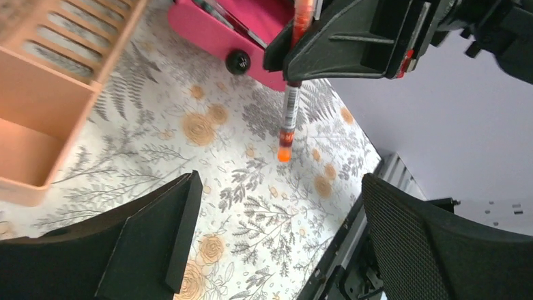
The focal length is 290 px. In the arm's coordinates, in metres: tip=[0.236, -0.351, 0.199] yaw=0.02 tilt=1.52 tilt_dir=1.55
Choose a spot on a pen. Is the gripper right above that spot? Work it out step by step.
Pen: pixel (293, 98)
Going straight down, the gripper lands at: (149, 253)
Error right in the picture ~ 0.008 m
Error up in the picture ~ 0.057 m
Picture right, in the arm's axes = (cos(yaw), sin(yaw)) = (cos(0.02), sin(0.02)) = (1.000, 0.020)
Picture up, in the arm's axes = (-sin(yaw), cos(yaw)) = (-0.020, 1.000)
Move = error right * picture right + error up * picture up = 0.008 * (1.000, 0.020) + 0.057 * (-0.020, 1.000) = (0.007, 0.057) m
Goal = tip + move = (0.236, -0.351) + (0.007, 0.057) = (0.243, -0.294) m
Length of the move = sqrt(0.007**2 + 0.057**2) = 0.057 m
Lined up (within 0.02 m)? 0.057 >= 0.02, so no
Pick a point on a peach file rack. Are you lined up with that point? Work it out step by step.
Peach file rack: pixel (66, 13)
Going straight down, the gripper lands at: (149, 253)
Error right in the picture ~ -0.151 m
Error up in the picture ~ 0.219 m
Picture right, in the arm's axes = (cos(yaw), sin(yaw)) = (cos(0.02), sin(0.02)) = (1.000, 0.020)
Picture up, in the arm's axes = (-sin(yaw), cos(yaw)) = (-0.020, 1.000)
Move = error right * picture right + error up * picture up = -0.151 * (1.000, 0.020) + 0.219 * (-0.020, 1.000) = (-0.155, 0.216) m
Goal = tip + move = (0.236, -0.351) + (-0.155, 0.216) = (0.081, -0.135) m
Length of the move = sqrt((-0.155)**2 + 0.216**2) = 0.266 m
Lined up (within 0.02 m)? 0.266 >= 0.02, so no
